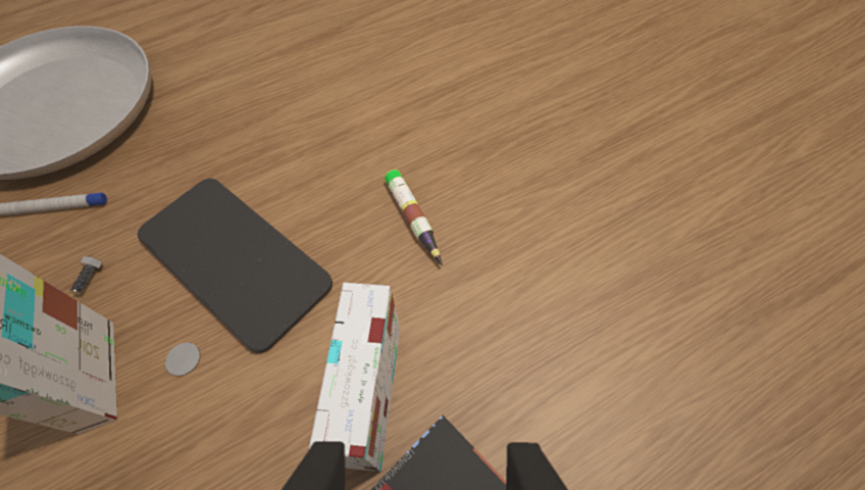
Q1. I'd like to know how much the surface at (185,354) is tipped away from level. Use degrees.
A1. 0

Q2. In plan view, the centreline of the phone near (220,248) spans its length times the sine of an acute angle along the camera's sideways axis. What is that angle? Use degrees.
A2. 47

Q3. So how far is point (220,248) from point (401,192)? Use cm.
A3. 14.4

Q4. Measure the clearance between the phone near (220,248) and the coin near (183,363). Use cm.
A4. 2.2

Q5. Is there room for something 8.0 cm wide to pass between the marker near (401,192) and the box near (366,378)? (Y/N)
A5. N

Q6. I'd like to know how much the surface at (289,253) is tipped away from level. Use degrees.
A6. 0

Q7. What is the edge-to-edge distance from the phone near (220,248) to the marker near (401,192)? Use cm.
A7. 7.0

